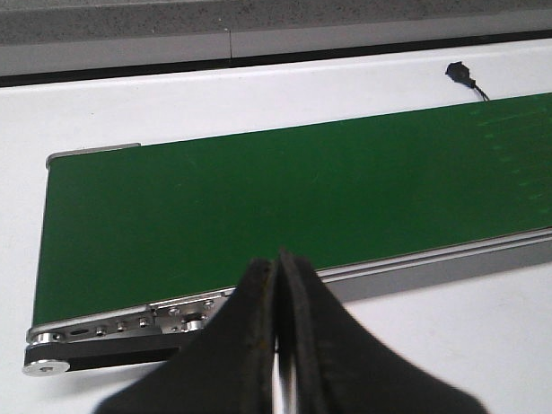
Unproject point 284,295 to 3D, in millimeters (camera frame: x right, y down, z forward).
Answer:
(2, 22, 111)

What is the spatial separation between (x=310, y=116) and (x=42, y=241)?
312 millimetres

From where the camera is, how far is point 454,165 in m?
0.390

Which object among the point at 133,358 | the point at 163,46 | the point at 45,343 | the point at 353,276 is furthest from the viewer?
the point at 163,46

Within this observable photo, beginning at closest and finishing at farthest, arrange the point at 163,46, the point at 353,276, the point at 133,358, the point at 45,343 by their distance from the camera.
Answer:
1. the point at 45,343
2. the point at 133,358
3. the point at 353,276
4. the point at 163,46

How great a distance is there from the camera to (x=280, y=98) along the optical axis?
53.2cm

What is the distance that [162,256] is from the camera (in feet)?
1.083

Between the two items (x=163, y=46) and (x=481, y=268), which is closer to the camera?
(x=481, y=268)

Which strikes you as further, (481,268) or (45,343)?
(481,268)

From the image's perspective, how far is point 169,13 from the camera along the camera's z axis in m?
0.482

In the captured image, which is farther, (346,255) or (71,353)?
(346,255)

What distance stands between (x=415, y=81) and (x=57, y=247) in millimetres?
452

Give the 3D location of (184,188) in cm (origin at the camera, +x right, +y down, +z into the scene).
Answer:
(-7.6, -1.6, 36.7)

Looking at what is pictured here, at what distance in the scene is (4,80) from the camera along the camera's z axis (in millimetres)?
525

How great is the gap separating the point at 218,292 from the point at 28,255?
0.201 m

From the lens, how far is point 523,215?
362 millimetres

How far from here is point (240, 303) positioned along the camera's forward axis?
0.305ft

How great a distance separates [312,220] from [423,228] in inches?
3.45

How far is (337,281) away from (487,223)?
13.1 cm

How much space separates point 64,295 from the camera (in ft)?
1.015

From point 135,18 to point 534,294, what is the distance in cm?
48.6

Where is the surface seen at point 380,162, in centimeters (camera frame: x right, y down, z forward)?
(9.3, -4.0, 39.0)

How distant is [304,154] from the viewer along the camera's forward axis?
392 mm
